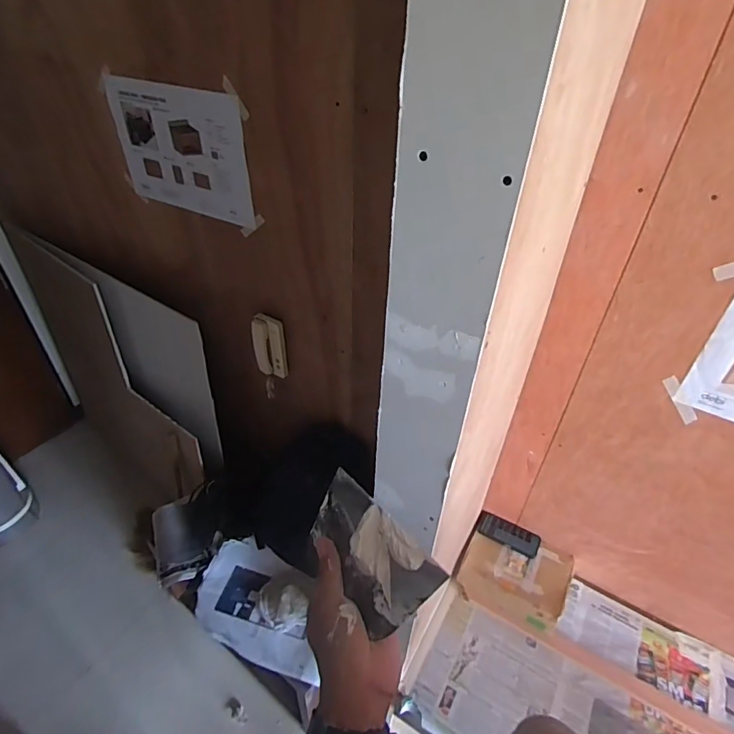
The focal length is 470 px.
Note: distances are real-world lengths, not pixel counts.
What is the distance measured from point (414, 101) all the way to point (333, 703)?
1.593 ft

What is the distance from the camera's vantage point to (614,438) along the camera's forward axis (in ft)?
3.40

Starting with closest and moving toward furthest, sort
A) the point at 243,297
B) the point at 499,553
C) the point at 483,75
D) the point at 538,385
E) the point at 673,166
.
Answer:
the point at 483,75 → the point at 673,166 → the point at 538,385 → the point at 499,553 → the point at 243,297

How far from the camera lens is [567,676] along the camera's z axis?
1.14 meters

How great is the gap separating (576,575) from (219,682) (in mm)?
1286

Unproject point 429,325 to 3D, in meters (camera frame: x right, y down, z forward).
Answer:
(0.065, -0.043, 0.490)

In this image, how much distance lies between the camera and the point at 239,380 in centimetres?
164.9

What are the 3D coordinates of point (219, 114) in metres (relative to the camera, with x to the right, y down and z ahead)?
(-0.348, -0.597, 1.111)

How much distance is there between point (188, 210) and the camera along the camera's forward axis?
4.430 feet

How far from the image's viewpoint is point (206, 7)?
0.99 m

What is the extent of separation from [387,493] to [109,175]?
57.40 inches

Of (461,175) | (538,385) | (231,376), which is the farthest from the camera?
(231,376)

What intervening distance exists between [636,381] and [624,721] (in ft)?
2.58

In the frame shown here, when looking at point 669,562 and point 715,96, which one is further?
point 669,562

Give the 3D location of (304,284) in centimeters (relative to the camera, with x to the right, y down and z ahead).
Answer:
(-17.1, -22.5, 128.3)

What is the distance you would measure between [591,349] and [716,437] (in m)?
0.29

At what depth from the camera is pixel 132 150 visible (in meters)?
1.36

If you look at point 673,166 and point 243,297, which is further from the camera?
point 243,297

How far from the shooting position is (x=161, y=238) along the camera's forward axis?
149.9 centimetres

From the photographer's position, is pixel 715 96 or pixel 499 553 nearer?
pixel 715 96

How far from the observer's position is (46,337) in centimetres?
241.7

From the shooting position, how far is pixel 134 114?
4.134 feet

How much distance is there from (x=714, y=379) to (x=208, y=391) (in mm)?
1442
